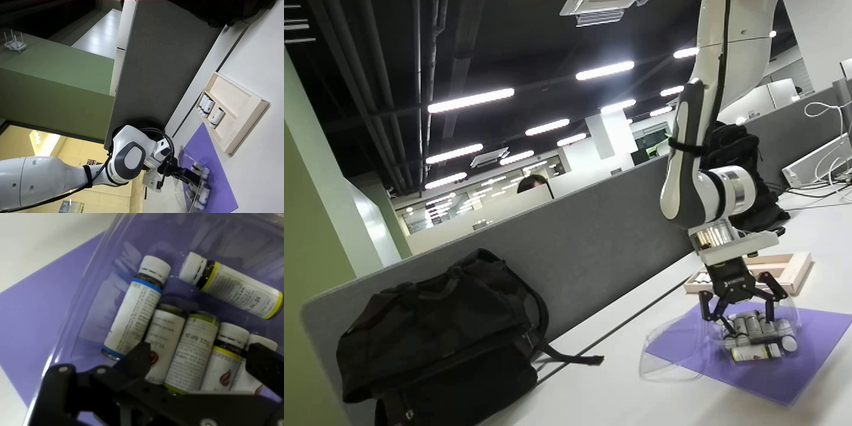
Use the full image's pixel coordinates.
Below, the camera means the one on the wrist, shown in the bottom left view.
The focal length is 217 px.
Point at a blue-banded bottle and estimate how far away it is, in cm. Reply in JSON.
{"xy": [133, 315], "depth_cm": 15.1}
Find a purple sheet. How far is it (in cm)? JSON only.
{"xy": [29, 313], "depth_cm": 17.0}
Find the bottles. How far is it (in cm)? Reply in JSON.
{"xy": [191, 351], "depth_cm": 15.0}
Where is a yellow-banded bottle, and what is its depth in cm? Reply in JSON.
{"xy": [233, 285], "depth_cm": 15.8}
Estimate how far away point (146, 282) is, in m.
0.153
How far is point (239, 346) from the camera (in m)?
0.152
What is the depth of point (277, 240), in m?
0.185
